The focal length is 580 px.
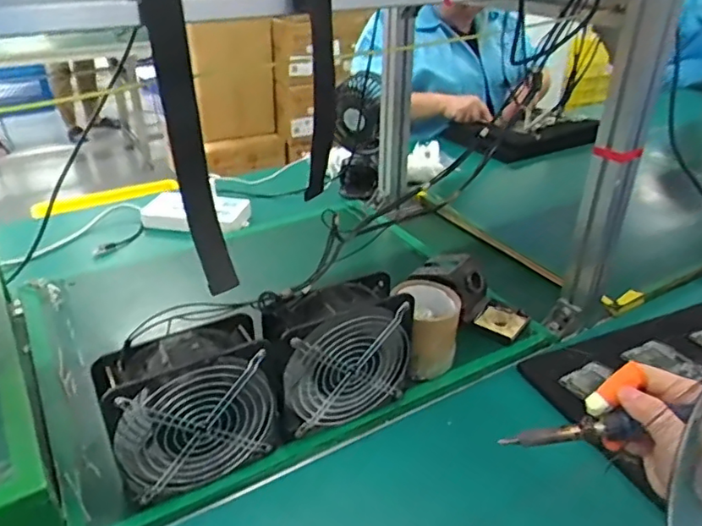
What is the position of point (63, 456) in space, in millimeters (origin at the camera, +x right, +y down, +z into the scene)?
(-294, 198, 590)

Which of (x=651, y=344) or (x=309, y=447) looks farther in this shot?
(x=651, y=344)

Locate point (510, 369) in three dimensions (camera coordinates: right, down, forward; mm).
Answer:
(195, 130, 704)

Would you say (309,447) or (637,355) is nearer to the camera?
(309,447)

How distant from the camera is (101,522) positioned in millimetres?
524

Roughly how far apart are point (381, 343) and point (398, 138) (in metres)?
0.586

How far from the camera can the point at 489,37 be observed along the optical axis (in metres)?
1.462

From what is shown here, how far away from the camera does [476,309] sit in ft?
2.557

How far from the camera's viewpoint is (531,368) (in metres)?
0.703

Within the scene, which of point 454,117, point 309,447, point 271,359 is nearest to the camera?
point 271,359

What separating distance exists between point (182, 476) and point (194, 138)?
31.4 cm

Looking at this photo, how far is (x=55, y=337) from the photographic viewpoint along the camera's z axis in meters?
0.738

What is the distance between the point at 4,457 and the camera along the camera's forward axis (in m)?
0.480

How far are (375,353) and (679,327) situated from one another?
42.8 centimetres

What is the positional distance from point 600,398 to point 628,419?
23mm

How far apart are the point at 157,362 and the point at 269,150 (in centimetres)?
150.5

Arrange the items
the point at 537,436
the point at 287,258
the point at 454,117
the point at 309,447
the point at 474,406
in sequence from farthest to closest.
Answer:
1. the point at 454,117
2. the point at 287,258
3. the point at 474,406
4. the point at 309,447
5. the point at 537,436

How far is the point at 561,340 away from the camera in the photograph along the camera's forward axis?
0.745 meters

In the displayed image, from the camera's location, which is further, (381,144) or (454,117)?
(454,117)

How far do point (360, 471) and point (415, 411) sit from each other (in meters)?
0.098

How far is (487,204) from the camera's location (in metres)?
1.384

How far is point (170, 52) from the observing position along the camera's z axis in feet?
1.269

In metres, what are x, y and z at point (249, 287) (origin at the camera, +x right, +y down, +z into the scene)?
(-0.185, 0.045, 1.049)
